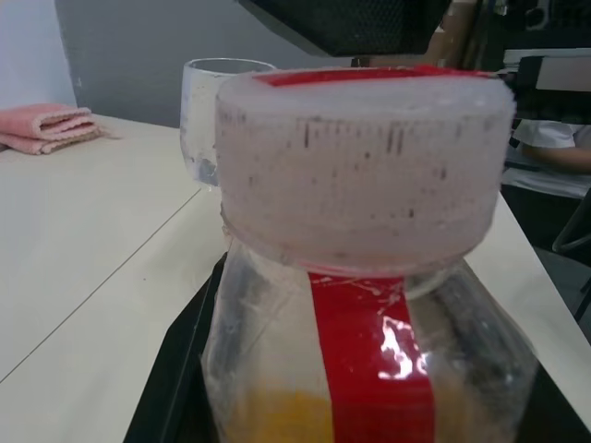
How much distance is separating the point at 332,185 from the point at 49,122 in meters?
0.618

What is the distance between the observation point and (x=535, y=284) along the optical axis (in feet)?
1.165

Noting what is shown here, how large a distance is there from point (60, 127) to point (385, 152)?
0.624 m

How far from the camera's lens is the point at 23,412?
20.3 cm

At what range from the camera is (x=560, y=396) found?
0.065 m

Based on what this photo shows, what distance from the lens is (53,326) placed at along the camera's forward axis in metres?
0.257

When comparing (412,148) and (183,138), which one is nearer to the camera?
(412,148)

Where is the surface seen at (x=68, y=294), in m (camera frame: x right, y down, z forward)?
(-0.184, 0.058, 0.285)

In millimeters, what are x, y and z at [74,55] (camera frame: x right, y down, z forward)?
(-454, -338, 720)

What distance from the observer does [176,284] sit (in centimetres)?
30.9

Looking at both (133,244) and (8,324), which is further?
(133,244)

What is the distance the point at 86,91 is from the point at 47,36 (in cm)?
11.6

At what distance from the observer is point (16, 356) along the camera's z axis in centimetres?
23.2

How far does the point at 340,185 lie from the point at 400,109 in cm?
1.5

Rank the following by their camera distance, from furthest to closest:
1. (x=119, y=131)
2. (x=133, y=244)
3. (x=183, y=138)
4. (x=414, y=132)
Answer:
(x=119, y=131), (x=133, y=244), (x=183, y=138), (x=414, y=132)

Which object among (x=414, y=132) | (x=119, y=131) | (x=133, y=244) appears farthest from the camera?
(x=119, y=131)

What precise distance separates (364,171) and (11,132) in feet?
2.097

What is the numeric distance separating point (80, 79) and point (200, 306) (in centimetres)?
86.2

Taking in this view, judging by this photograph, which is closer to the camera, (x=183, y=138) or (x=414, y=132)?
(x=414, y=132)

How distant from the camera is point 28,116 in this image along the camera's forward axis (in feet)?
1.694

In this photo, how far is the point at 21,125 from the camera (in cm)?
51.1

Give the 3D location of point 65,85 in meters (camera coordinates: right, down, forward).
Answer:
(-0.482, -0.283, 0.734)

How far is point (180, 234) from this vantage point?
0.375 m
